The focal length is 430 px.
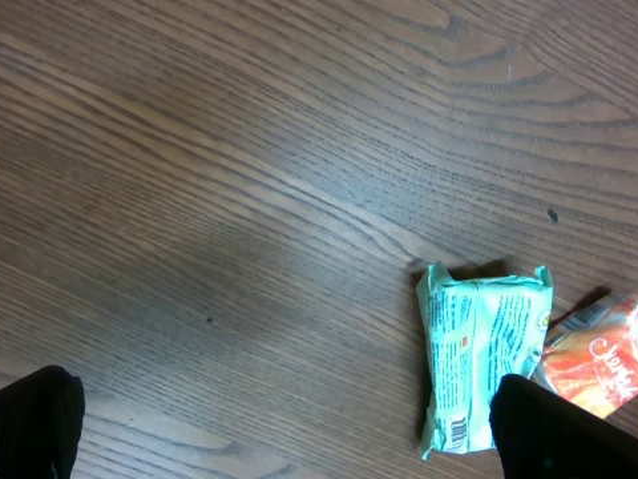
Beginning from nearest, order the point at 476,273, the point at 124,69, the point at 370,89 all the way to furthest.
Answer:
the point at 124,69 → the point at 370,89 → the point at 476,273

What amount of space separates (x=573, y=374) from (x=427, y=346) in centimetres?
8.8

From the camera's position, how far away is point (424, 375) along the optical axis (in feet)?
0.912

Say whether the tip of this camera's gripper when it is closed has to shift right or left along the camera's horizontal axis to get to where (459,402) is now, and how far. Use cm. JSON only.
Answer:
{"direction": "right", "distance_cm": 8.9}

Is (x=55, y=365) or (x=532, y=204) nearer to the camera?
(x=55, y=365)

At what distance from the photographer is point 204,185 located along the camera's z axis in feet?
0.791

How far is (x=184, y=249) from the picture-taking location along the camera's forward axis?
24.3cm

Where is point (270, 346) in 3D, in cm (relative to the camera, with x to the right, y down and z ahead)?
(-3.0, 6.5, 25.9)

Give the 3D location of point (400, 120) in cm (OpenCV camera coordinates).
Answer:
(4.7, -6.9, 25.7)

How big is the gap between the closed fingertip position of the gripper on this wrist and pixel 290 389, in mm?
179

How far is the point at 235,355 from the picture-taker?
0.256 metres

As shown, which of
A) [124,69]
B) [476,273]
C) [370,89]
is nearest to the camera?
[124,69]

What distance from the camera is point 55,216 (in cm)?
22.9

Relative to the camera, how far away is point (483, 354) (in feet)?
0.824

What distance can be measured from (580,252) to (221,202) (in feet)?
0.745

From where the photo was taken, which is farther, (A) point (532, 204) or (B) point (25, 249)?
(A) point (532, 204)

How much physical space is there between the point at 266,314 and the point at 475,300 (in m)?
0.118

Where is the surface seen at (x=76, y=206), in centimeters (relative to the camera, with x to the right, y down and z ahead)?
(-13.6, -1.8, 23.0)

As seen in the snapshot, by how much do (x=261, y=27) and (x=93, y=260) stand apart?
0.161 metres

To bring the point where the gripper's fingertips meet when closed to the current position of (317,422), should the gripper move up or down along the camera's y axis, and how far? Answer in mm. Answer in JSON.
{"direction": "down", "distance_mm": 80}

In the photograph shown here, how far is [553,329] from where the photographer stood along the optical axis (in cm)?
28.4

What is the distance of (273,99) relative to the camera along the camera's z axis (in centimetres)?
24.3

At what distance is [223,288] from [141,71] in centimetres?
12.9

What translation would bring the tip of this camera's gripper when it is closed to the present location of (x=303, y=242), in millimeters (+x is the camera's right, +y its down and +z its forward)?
(-1, -32, 160)

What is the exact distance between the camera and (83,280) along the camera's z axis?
0.773ft

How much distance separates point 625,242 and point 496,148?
108 mm
